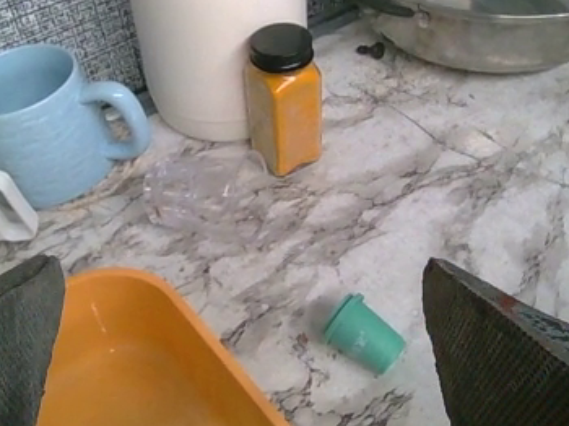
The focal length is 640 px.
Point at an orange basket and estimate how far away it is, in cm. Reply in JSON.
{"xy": [140, 382], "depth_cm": 37.0}
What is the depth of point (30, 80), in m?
0.487
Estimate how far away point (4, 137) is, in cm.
42.9
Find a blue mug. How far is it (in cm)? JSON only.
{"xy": [39, 142], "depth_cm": 43.7}
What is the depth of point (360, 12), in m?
0.620
